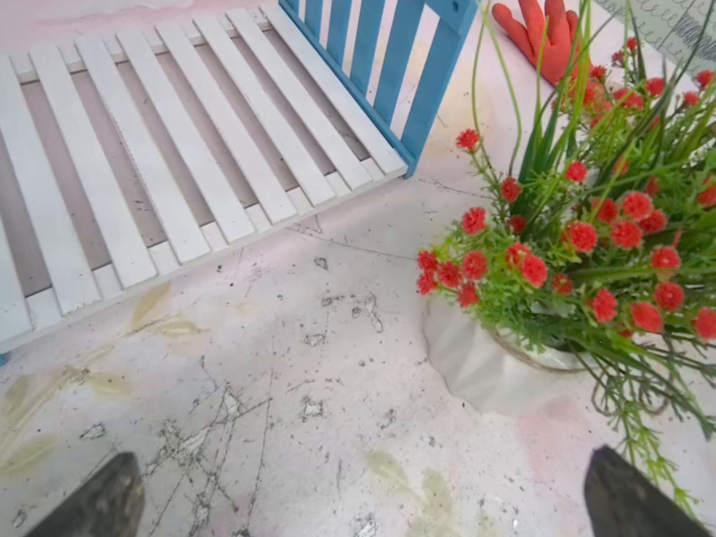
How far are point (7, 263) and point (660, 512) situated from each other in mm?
296

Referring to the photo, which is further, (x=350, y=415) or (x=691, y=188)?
(x=350, y=415)

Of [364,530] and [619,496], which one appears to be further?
[364,530]

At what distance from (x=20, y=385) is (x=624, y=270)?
284mm

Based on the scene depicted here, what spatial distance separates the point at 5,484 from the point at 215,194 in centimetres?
17.1

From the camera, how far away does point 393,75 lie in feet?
1.045

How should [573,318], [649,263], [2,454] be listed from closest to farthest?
[649,263]
[573,318]
[2,454]

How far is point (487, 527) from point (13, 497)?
231 millimetres

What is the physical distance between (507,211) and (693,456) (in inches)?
8.47

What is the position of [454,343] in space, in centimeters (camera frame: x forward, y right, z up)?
(25.5, 5.4, -3.7)

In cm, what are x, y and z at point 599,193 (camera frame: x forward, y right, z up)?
(17.2, 9.4, 2.8)

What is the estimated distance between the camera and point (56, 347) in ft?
0.835

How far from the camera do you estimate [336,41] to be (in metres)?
0.360

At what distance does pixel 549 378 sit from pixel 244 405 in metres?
0.161

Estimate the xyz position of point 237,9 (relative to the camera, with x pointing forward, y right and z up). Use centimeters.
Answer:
(38.7, -10.7, 21.7)

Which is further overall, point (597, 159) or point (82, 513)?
point (597, 159)

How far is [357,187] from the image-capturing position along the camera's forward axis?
0.321m

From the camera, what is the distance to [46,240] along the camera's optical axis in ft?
0.844

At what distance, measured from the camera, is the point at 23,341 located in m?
0.241

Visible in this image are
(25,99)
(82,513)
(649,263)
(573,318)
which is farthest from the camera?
(25,99)

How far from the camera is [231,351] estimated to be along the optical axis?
27.0 cm

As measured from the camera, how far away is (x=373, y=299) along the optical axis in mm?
302

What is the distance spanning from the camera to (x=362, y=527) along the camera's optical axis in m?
0.243
